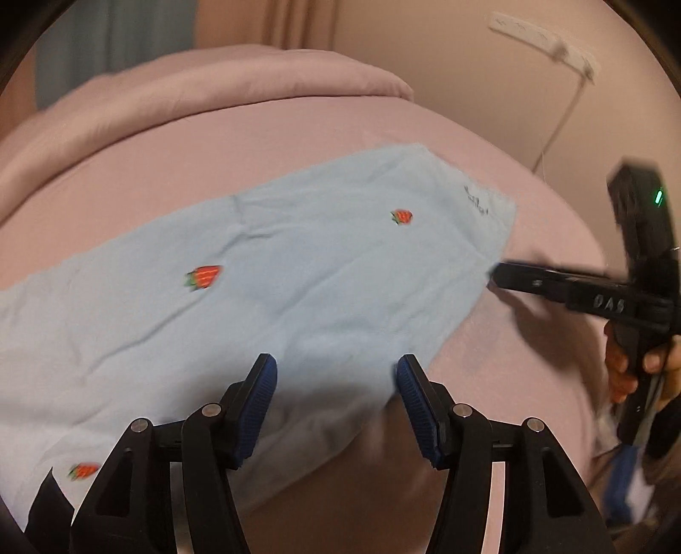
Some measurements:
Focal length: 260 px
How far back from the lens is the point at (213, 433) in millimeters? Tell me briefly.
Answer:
It's about 63 millimeters away.
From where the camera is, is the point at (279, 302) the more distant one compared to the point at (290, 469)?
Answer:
Yep.
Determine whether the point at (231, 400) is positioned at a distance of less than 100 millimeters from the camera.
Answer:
Yep.
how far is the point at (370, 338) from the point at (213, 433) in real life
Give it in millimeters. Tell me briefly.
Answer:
93 millimeters or so.
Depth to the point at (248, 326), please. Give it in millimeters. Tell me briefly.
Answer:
Around 132 millimeters.
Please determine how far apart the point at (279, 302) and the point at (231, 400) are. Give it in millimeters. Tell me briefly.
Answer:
Roughly 69 millimeters.
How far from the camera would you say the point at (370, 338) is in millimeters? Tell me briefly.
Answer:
The point at (370, 338) sits about 136 millimeters away.
